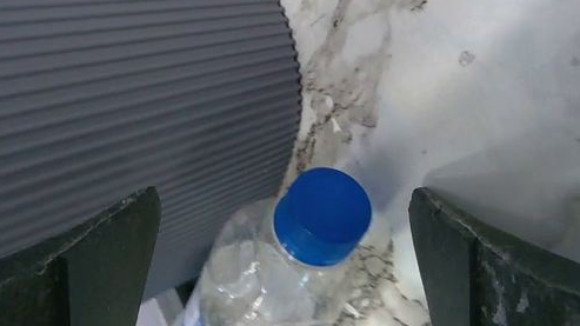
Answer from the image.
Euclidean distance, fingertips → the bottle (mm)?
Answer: 57 mm.
